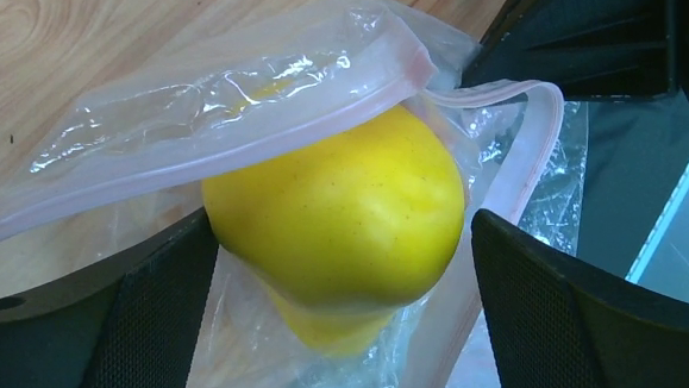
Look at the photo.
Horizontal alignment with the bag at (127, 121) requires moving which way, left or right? left
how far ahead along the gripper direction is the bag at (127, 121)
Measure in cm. 2.8 centimetres
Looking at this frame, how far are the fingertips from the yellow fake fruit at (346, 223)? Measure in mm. 36 millimetres
